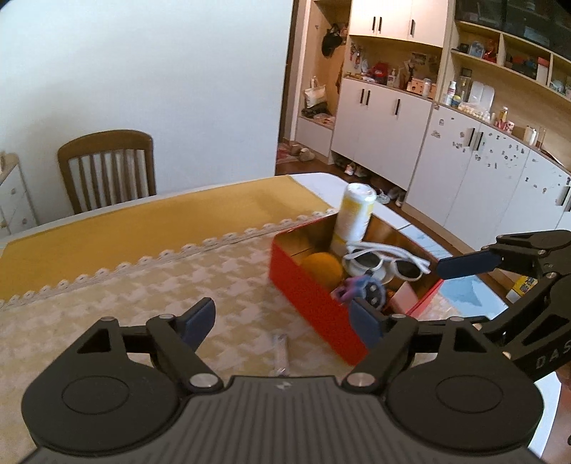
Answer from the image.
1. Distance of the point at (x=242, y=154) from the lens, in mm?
About 1303 millimeters.
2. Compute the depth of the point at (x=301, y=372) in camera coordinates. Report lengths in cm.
About 25.4 centimeters.
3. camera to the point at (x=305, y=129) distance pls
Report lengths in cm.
About 293.9 centimeters.
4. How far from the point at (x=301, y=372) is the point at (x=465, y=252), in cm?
About 200.7 centimeters.
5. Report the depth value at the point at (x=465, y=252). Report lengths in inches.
About 67.1 inches.
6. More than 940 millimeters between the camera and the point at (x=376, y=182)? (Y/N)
Y.
